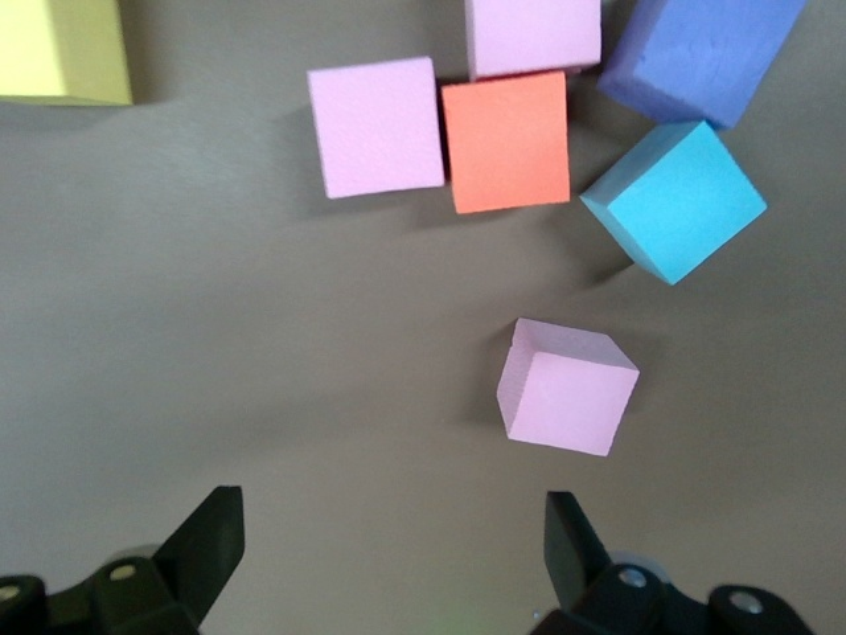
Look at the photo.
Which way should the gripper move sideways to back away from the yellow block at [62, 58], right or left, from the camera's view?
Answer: right
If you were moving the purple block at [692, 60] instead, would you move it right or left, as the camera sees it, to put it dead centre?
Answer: left
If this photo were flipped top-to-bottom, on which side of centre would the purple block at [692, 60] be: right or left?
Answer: right
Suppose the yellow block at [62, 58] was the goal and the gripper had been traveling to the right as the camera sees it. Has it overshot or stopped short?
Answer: overshot
